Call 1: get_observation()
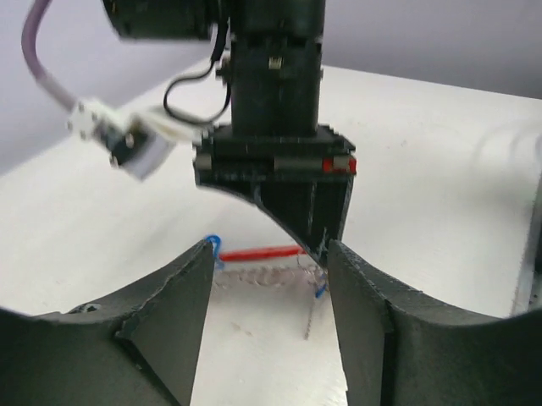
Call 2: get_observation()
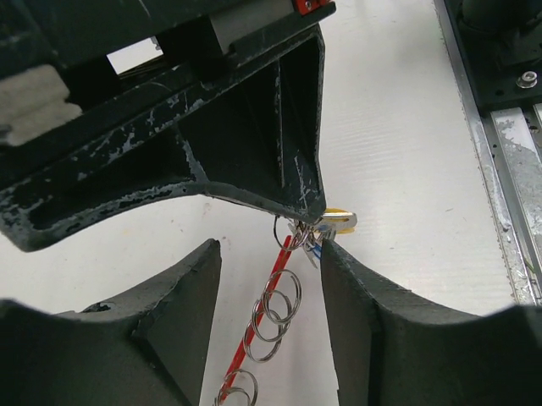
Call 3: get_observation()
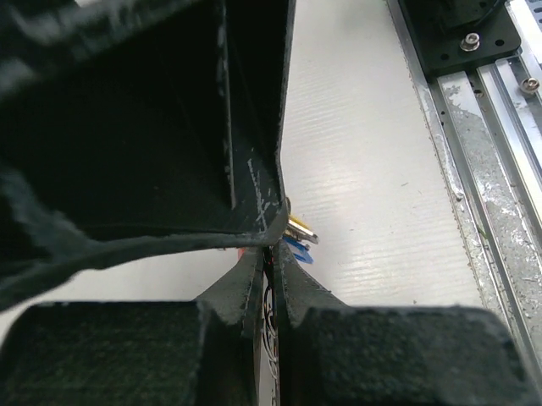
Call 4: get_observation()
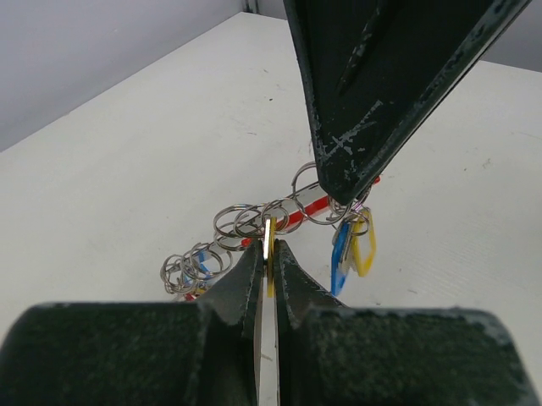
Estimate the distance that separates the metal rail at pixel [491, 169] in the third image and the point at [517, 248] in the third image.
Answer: approx. 5.7 cm
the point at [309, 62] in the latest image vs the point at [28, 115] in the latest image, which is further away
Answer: the point at [28, 115] in the latest image
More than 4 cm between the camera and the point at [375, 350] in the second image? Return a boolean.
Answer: true
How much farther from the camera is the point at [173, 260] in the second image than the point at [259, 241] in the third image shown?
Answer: 21.2 cm
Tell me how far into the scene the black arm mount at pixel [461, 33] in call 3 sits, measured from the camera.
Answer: approx. 26.2 cm
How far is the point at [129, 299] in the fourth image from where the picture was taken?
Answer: approx. 29.1 cm
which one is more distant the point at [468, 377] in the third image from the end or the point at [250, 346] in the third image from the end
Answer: the point at [250, 346] in the third image from the end
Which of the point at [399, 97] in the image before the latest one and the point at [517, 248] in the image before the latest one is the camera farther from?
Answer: the point at [399, 97] in the image before the latest one
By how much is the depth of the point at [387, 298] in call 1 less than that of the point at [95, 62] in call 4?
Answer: 44.6 cm
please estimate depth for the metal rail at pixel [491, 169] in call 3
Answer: approx. 23.5 cm
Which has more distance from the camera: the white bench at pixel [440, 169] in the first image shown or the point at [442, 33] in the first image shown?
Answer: the point at [442, 33] in the first image shown
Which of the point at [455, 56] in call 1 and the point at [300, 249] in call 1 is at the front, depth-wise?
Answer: the point at [300, 249] in call 1
